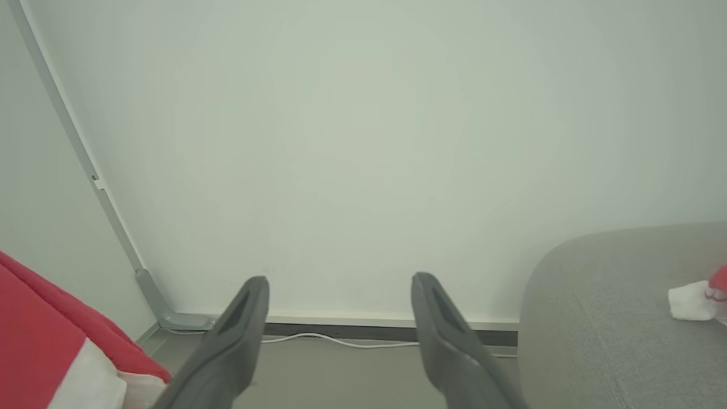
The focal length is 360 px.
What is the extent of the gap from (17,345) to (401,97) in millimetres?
629

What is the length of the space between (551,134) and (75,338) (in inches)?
27.73

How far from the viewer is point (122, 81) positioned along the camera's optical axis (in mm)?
763

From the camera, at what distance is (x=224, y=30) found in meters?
0.685

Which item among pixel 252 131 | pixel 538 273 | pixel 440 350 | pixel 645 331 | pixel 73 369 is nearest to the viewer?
pixel 440 350

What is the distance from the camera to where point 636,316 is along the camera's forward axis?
0.352 meters

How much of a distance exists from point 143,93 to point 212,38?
0.720 ft

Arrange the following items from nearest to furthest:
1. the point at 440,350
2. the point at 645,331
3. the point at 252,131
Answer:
the point at 440,350 → the point at 645,331 → the point at 252,131

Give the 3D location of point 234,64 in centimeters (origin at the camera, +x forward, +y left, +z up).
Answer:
(70.6, 25.5, 27.3)

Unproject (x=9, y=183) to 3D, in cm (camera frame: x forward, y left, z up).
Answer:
(66.1, 73.4, 4.9)

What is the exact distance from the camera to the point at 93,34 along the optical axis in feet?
2.403

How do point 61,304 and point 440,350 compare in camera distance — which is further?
point 61,304

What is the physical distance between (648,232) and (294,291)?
2.402 feet

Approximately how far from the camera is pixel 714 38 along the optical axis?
547 mm

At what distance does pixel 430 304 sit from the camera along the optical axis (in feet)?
0.303

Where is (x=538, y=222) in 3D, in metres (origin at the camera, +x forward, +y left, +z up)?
(0.714, -0.337, -0.035)

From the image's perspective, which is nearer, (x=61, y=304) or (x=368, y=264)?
(x=61, y=304)

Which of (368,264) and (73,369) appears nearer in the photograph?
(73,369)

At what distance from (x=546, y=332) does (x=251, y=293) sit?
473 millimetres

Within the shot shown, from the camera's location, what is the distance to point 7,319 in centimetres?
17.3

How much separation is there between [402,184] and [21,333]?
2.088 feet

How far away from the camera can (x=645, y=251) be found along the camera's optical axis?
44.9cm

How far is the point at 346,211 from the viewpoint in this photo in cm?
78.6
